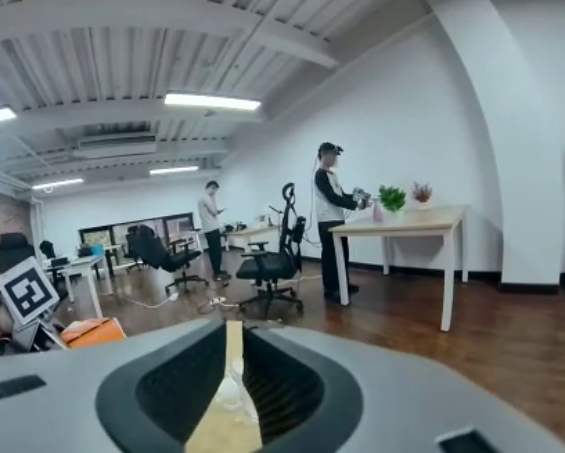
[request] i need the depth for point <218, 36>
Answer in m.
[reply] Approximately 1.659 m.
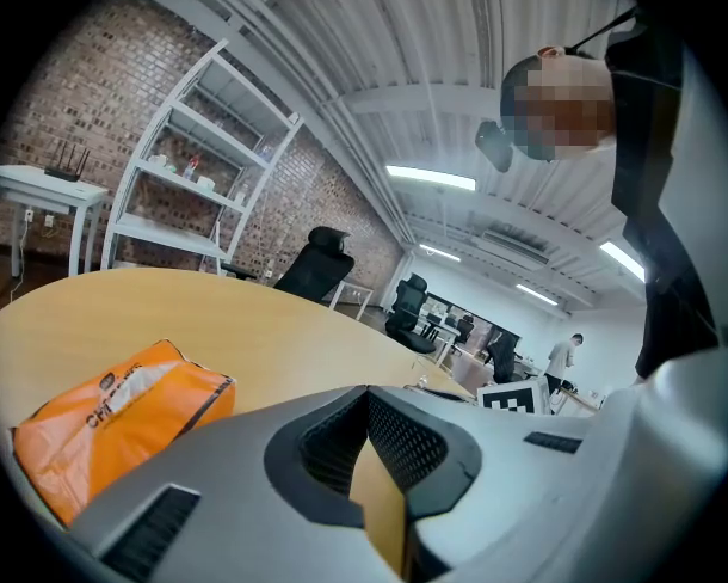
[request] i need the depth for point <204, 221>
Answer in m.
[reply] Approximately 1.382 m.
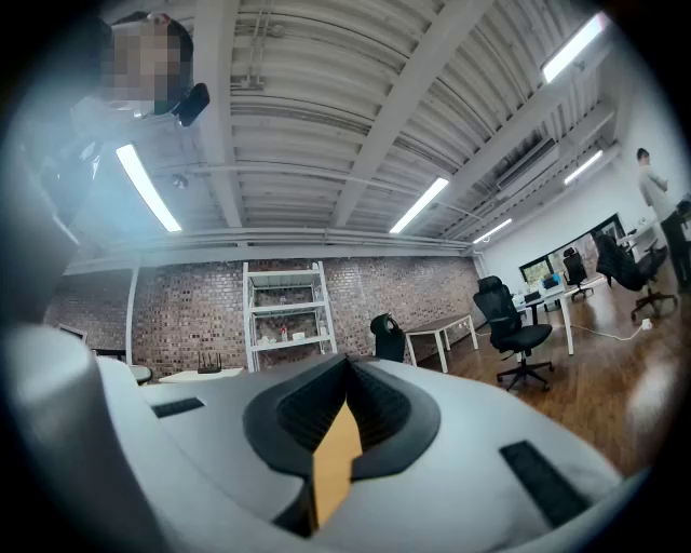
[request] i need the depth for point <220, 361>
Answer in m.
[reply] Approximately 1.492 m.
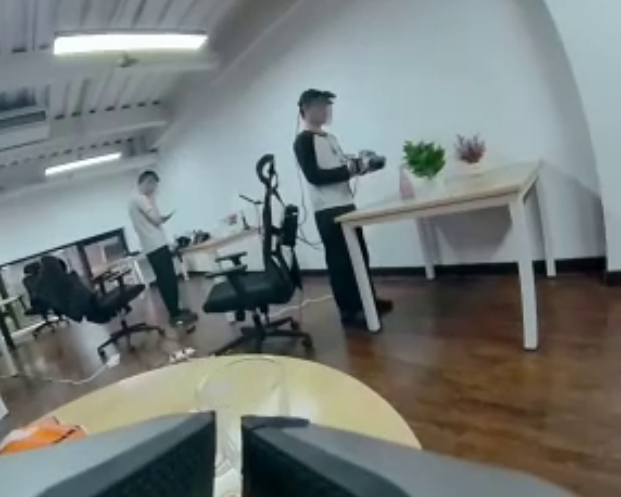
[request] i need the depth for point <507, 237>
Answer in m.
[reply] Approximately 2.240 m.
